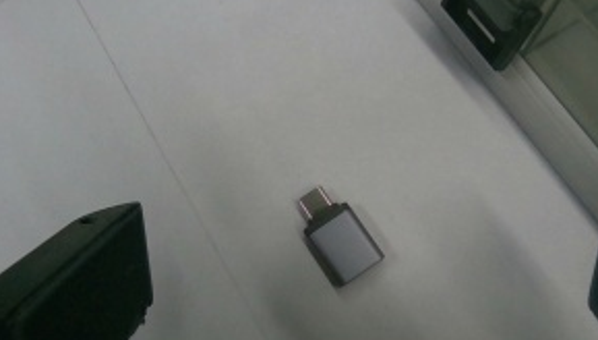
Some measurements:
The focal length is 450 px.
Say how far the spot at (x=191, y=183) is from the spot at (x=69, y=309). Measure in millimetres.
around 73 mm

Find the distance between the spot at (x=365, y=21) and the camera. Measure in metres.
around 0.142 m

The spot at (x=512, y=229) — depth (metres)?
around 0.119 m

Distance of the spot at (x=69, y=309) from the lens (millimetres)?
around 66 mm

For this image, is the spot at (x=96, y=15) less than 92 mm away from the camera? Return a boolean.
false

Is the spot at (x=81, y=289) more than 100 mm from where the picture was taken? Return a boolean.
false

